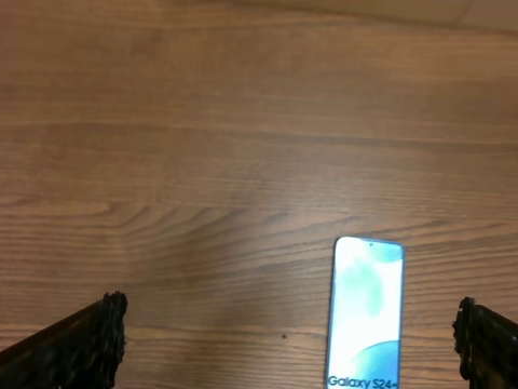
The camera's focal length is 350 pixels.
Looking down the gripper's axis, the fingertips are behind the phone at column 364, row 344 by 0.183 m.
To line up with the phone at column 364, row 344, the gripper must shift right.
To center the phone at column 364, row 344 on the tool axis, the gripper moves 0.071 m right and 0.221 m down.
